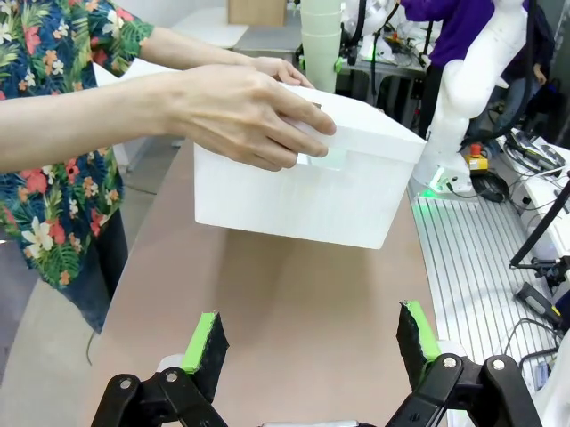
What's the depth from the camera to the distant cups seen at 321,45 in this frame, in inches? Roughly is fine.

25 inches

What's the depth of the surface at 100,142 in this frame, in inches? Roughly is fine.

10 inches

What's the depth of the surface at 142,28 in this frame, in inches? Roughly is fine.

21 inches

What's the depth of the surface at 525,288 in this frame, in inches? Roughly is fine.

27 inches

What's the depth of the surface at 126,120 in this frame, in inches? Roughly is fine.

10 inches

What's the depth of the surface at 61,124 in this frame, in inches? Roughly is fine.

9 inches

